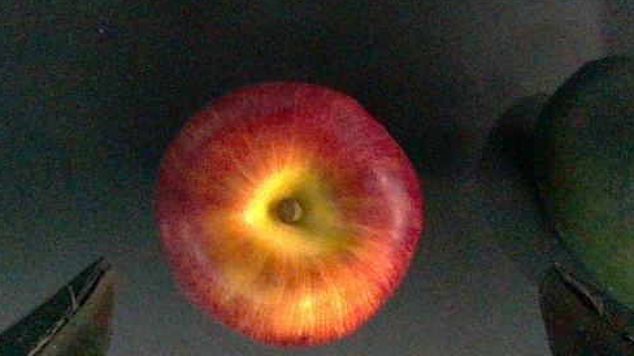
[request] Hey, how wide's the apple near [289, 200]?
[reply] 7.4 cm
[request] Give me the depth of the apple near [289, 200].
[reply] 13.9 cm
